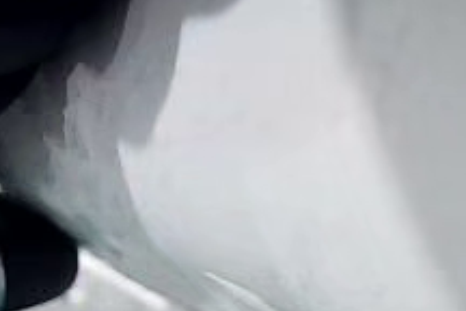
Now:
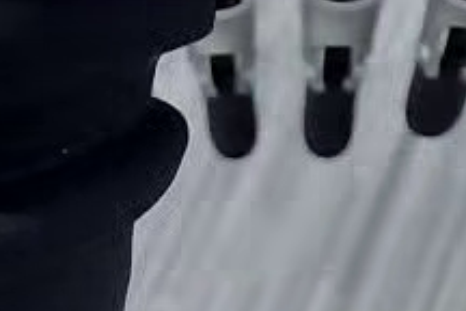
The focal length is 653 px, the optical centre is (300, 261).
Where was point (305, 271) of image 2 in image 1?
hidden
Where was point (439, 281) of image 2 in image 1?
hidden
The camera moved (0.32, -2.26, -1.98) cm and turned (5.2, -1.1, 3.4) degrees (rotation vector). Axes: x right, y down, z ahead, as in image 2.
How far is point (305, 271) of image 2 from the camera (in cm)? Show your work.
Match in image 1: hidden, so can't triangulate
Depth by eye ≈ 91.1 cm
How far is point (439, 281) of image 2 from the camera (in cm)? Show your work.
Match in image 1: hidden, so can't triangulate
Depth by eye ≈ 75.6 cm
